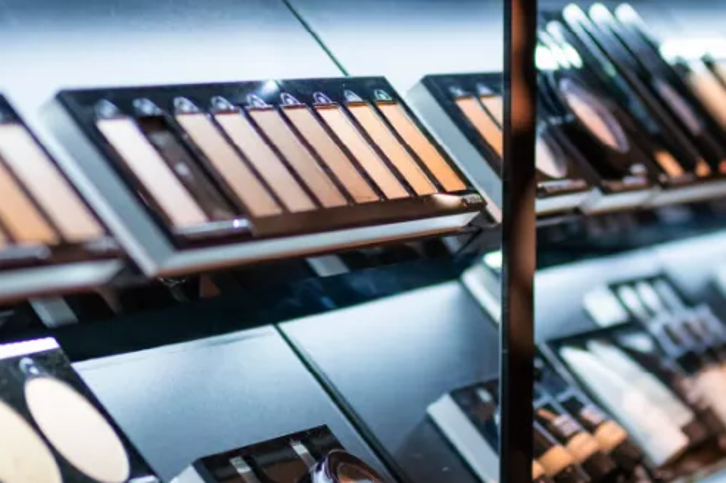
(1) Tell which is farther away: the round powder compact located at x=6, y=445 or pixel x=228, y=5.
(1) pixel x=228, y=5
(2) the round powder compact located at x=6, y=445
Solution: 1
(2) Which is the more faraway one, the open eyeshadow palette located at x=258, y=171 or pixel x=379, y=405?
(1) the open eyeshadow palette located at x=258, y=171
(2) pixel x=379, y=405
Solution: 2
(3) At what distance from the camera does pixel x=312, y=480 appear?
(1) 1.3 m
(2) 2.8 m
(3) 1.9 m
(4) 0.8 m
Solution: 1
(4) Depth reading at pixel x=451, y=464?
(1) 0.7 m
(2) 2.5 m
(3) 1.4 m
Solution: 3
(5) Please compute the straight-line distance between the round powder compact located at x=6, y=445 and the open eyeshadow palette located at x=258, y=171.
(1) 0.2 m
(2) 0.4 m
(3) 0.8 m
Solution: 1
